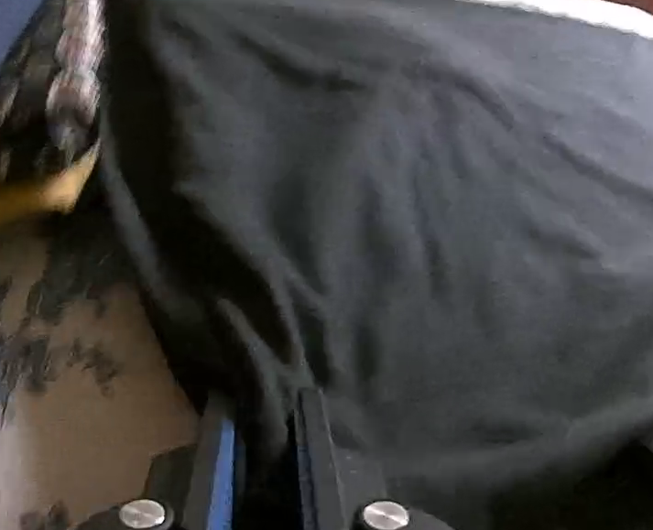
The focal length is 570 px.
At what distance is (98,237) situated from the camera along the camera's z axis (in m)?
0.158

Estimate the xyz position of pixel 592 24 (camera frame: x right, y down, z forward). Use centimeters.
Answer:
(19.8, -17.4, 35.6)

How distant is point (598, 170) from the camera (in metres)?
0.216

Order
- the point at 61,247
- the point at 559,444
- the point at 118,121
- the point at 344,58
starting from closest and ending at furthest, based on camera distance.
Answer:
the point at 559,444 < the point at 61,247 < the point at 118,121 < the point at 344,58

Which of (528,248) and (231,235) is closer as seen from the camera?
(231,235)

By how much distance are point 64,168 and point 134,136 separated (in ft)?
0.139

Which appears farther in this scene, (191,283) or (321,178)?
(321,178)

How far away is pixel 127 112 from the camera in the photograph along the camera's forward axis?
177mm

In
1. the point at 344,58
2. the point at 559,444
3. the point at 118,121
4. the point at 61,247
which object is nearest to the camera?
the point at 559,444

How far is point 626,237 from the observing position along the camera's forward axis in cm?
19.0

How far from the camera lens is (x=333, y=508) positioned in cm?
8.1

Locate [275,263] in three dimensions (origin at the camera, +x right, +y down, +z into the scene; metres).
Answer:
(-0.013, 0.000, 0.140)

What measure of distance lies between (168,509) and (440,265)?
0.106 meters

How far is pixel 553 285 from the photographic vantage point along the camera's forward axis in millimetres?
166

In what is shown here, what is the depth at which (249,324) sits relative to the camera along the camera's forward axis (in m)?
0.129

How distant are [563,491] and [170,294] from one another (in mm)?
109

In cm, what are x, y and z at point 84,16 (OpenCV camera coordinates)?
(-6.8, -7.3, 14.3)

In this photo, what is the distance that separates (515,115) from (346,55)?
7.5cm

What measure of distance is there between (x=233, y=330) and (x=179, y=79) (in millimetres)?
105

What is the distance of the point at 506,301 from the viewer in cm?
15.8

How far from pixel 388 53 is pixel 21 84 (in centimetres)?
16.0

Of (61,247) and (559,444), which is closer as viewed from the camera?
(559,444)

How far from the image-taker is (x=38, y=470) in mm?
109
